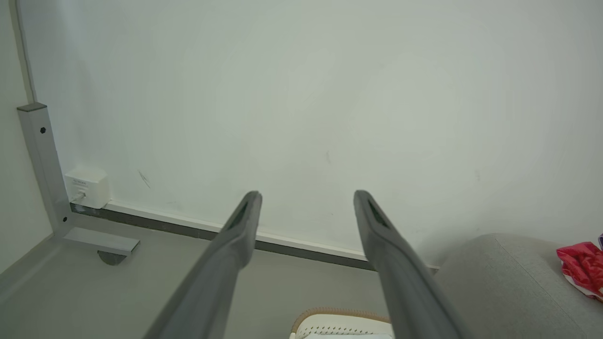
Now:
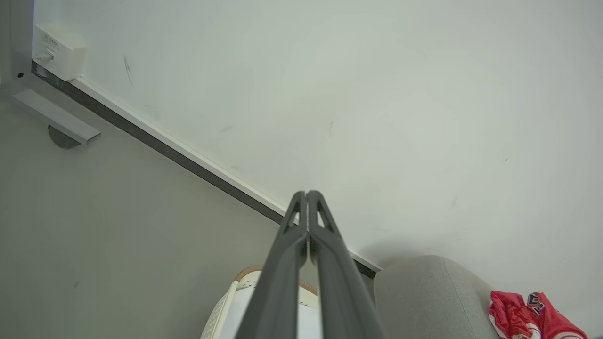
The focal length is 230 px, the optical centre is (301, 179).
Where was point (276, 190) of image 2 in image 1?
[304, 230]
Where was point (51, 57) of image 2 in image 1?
[83, 195]
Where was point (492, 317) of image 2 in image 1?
[568, 277]
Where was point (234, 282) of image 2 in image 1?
[292, 334]
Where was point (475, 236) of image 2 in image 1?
[517, 198]
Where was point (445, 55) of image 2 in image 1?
[397, 56]
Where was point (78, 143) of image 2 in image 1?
[124, 256]
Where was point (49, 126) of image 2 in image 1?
[98, 251]
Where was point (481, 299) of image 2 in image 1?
[549, 262]
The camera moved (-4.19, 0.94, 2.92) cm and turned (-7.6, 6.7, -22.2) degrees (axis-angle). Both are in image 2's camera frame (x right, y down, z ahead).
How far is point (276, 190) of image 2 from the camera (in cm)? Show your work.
In image 1: (304, 230)
Lens distortion: small
With the camera's turn undone = (304, 230) rotated by (7.6, -6.7, 22.2) degrees = (264, 192)
Parallax in x = 264 − 276 = -12 px
Pixels from centre = 264 − 301 = -37 px
Depth = (focal length × move right − pixels from centre × move ahead) ÷ parallax = (230 × (-4.19) − (-37) × 2.92) ÷ (-12) = (-963.7 − (-108.04)) ÷ (-12) = -855.66 ÷ (-12) = 71.3 cm
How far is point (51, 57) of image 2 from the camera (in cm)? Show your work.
In image 1: (83, 195)
Lens distortion: too large to triangulate
Depth ≈ 48.5 cm
